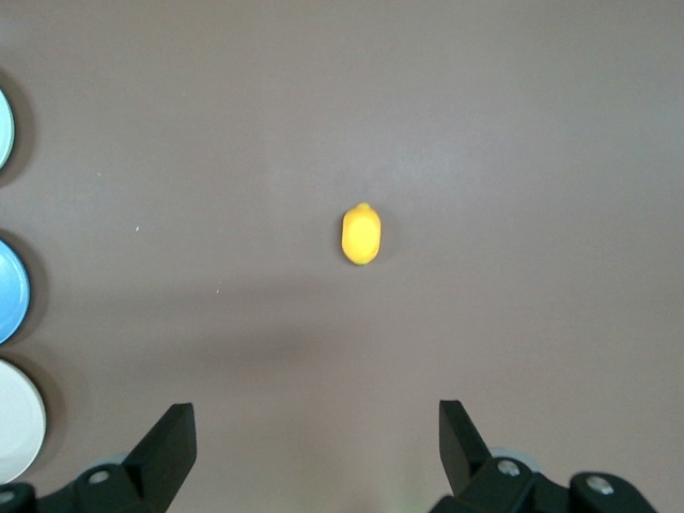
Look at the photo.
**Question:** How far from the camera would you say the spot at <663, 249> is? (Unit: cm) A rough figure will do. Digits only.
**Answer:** 65

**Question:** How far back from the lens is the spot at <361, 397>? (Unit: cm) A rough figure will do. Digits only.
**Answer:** 68

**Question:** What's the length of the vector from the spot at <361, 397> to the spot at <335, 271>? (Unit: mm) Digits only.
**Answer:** 213

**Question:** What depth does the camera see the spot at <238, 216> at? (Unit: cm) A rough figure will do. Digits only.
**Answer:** 65

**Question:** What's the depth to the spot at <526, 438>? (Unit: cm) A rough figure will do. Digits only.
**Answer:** 69

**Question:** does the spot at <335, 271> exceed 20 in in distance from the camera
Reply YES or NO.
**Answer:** YES

